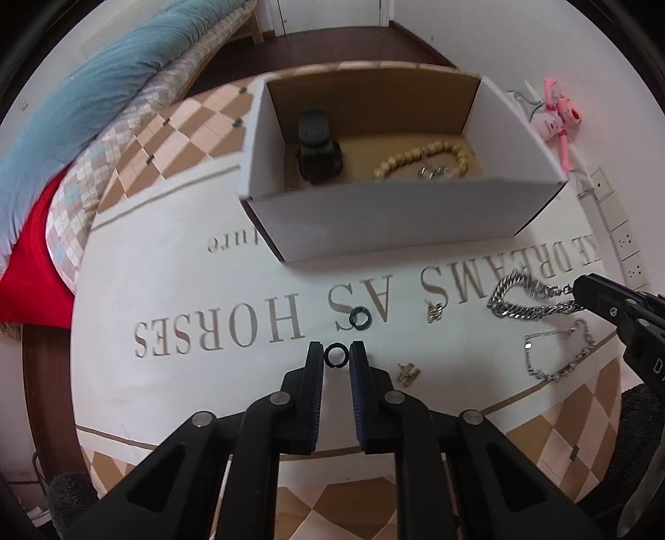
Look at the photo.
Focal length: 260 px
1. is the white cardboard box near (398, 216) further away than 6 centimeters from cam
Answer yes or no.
yes
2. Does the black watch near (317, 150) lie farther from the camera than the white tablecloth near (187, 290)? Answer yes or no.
no
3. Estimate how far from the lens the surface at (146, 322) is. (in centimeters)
15.9 centimeters
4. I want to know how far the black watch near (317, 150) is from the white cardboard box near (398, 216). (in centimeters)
5.9 centimeters
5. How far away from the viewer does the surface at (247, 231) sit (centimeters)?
17.5 centimeters
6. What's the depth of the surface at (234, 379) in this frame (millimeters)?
144 millimeters
